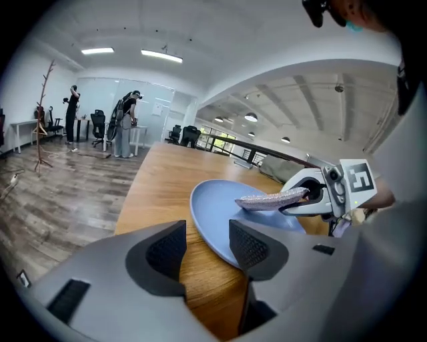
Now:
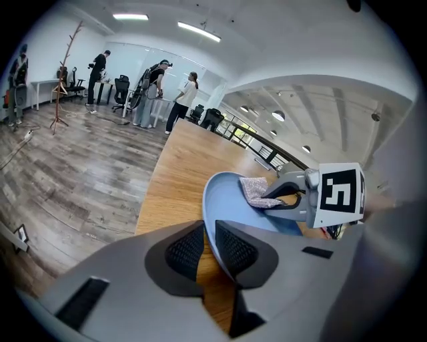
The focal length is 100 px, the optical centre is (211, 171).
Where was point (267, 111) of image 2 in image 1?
[240, 116]
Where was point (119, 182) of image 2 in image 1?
[111, 215]
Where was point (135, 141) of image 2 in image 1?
[119, 172]
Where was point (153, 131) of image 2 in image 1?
[135, 160]
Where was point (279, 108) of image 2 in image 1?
[250, 110]
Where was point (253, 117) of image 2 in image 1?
[228, 125]
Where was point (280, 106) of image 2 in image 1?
[250, 108]
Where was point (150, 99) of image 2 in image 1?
[126, 129]
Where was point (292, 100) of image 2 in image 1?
[260, 99]
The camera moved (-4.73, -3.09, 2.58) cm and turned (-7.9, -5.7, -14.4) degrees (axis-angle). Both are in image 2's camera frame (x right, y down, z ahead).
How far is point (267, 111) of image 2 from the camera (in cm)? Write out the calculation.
In image 1: (240, 116)
Lens distortion: too large to triangulate
Depth ≈ 544.3 cm
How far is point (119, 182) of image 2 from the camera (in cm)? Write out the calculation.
In image 1: (111, 215)
Lens distortion: too large to triangulate
Depth ≈ 81.4 cm
